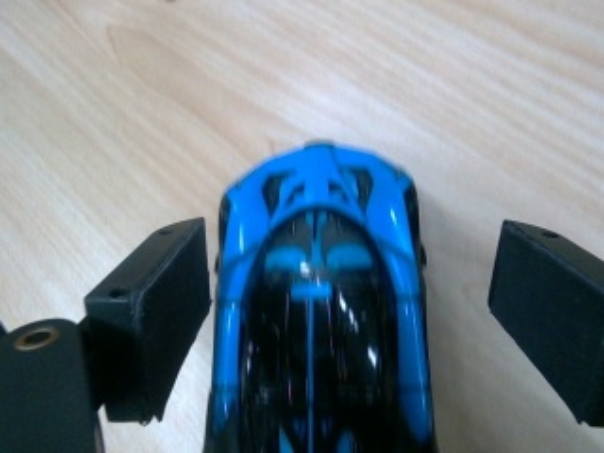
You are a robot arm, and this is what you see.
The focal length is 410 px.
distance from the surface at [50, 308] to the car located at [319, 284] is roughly 4.6 inches
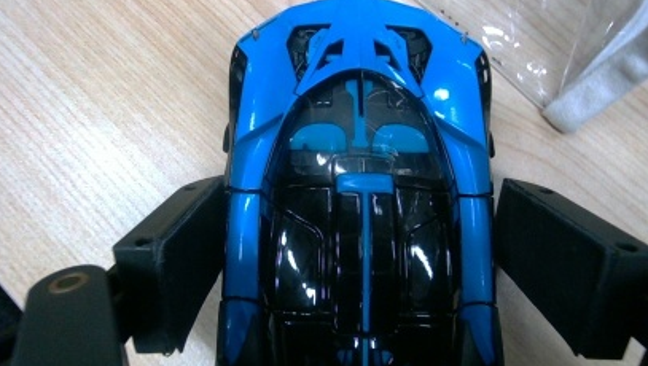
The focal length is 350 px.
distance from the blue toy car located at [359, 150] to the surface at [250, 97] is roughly 1.2 inches
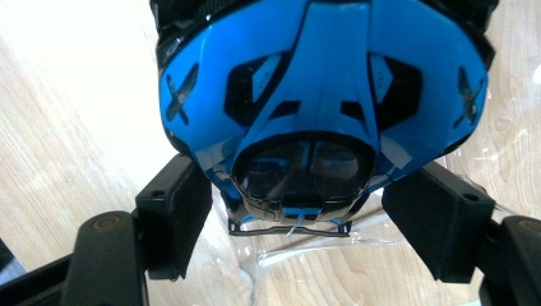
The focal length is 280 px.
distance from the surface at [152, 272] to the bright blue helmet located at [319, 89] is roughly 2.4 inches
